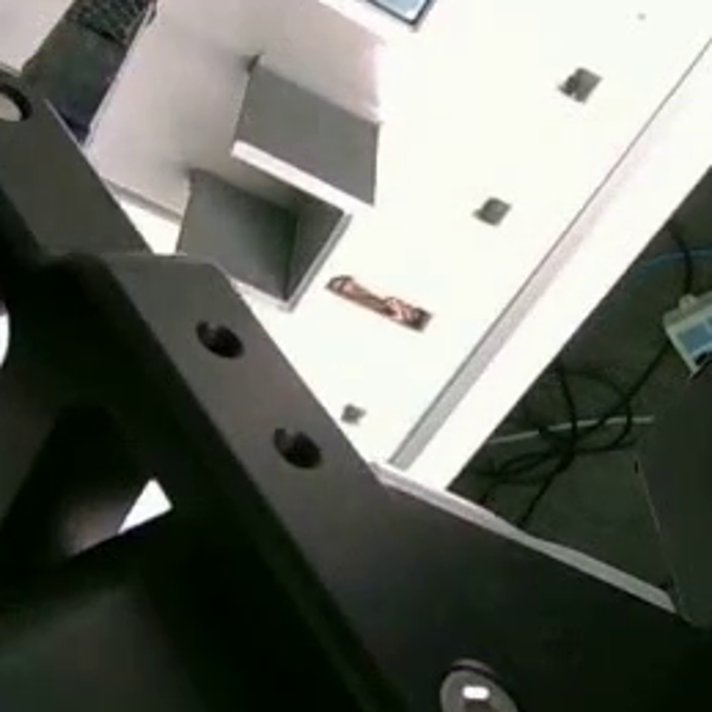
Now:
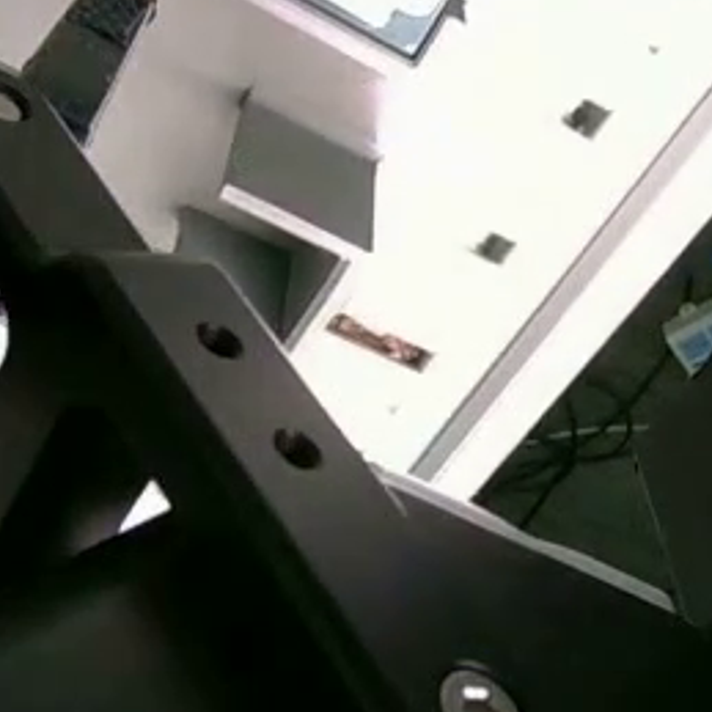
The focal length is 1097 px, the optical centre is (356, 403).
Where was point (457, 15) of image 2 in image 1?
out of view
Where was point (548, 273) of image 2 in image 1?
[543, 238]
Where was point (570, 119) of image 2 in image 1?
[564, 86]
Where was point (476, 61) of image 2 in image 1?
[474, 27]
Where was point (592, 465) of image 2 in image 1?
[591, 457]
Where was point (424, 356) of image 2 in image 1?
[425, 316]
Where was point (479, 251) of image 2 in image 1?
[477, 215]
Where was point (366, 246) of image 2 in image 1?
[368, 202]
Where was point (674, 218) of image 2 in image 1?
[663, 181]
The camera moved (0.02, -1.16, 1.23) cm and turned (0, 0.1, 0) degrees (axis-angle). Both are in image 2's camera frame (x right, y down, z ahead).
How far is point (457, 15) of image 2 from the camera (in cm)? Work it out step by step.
In image 1: out of view, so can't triangulate
Depth ≈ 21.6 cm
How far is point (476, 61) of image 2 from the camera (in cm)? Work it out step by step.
In image 1: (474, 27)
Lens distortion: small
Corrected for the turn = (474, 27) rotated by (0, -0.1, 0) degrees = (472, 27)
Parallax in y = 27 - 61 = -34 px
Pixels from centre = 27 - 403 = -376 px
Depth = (focal length × move down - pixels from centre × move ahead) / parallax = (1097 × (-1.16) - (-376) × 1.23) / (-34) = (-1272.52 - (-462.48)) / (-34) = -810.04 / (-34) = 23.8 cm
